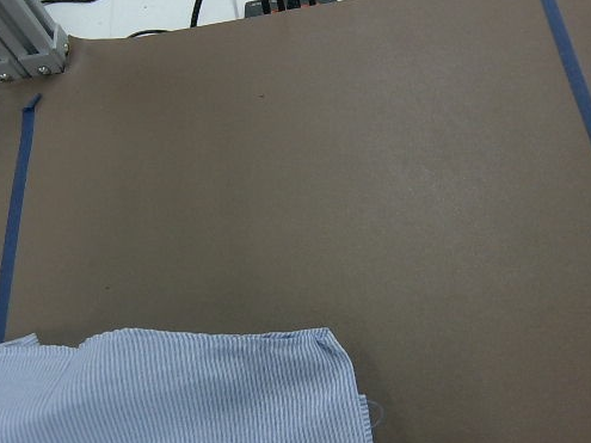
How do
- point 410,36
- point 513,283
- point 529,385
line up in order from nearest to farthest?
point 529,385 < point 513,283 < point 410,36

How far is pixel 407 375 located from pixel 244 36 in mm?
282

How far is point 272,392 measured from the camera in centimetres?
31.4

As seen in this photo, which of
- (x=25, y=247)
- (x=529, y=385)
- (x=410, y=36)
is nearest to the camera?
(x=529, y=385)

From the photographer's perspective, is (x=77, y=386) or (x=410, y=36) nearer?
(x=77, y=386)

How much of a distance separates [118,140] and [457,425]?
29.7 cm

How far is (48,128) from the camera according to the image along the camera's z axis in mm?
420

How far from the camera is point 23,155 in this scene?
0.412 m

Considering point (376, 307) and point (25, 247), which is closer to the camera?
point (376, 307)

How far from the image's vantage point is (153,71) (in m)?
0.432

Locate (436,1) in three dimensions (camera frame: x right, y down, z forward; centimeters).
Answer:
(10.7, -16.7, 42.6)

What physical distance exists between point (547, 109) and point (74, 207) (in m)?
0.332

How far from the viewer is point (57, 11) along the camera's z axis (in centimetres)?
63.1

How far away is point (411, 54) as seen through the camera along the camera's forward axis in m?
0.408

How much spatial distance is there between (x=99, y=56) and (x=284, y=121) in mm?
169

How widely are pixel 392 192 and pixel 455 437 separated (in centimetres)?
15.1

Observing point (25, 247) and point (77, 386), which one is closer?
point (77, 386)

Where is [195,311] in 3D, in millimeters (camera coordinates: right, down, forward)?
(-63, 56, 344)

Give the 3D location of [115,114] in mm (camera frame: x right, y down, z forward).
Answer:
(-138, -82, 418)

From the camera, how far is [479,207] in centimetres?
35.1

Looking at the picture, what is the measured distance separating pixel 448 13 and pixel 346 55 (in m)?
0.083

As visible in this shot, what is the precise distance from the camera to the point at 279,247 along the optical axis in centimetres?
35.5

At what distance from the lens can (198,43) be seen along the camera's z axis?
0.438 meters
